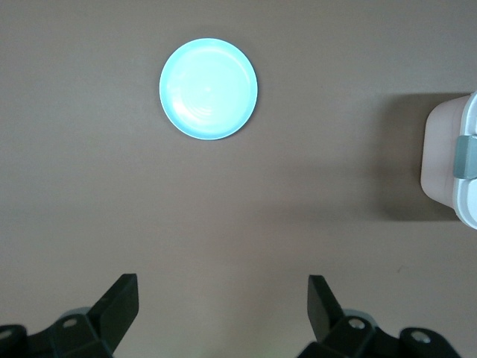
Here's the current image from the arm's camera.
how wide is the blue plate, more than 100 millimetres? Yes
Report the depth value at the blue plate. 556 millimetres
